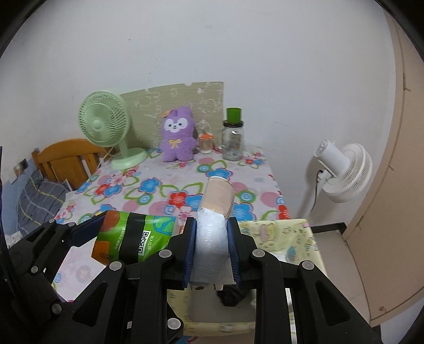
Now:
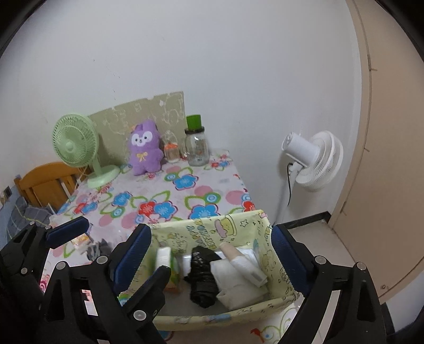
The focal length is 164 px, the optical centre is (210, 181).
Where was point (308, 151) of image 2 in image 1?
[340, 162]
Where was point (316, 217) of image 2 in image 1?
[331, 227]
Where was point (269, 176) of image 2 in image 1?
[297, 180]
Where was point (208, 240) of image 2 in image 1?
hidden
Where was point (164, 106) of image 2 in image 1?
[202, 95]
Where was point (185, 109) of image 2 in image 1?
[224, 101]
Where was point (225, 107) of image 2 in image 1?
[264, 104]
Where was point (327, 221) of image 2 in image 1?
[342, 232]
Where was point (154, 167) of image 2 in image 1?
[186, 156]
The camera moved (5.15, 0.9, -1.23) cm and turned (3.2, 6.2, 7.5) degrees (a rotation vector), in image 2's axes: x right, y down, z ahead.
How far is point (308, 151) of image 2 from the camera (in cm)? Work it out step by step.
In image 1: (340, 162)
Lens distortion: too large to triangulate
Estimated depth ≈ 57.7 cm
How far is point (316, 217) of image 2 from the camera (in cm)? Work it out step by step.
In image 1: (331, 227)
Lens distortion: too large to triangulate
Estimated depth ≈ 113.8 cm
